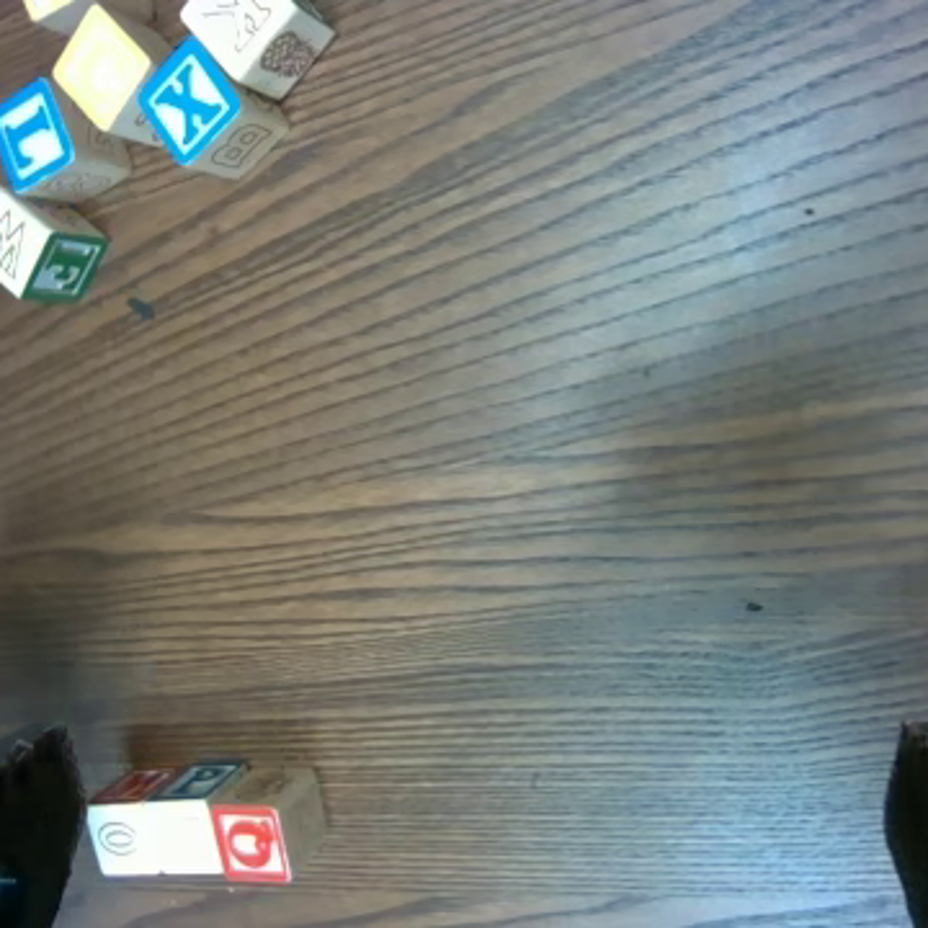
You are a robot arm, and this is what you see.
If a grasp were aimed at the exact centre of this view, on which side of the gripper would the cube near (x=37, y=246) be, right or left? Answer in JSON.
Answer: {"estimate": "left"}
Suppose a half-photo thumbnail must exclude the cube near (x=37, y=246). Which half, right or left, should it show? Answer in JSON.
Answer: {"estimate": "right"}
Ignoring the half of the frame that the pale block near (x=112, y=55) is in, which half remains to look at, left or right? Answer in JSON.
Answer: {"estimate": "right"}
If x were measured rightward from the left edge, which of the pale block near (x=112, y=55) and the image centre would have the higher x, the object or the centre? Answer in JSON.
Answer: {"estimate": "the centre"}
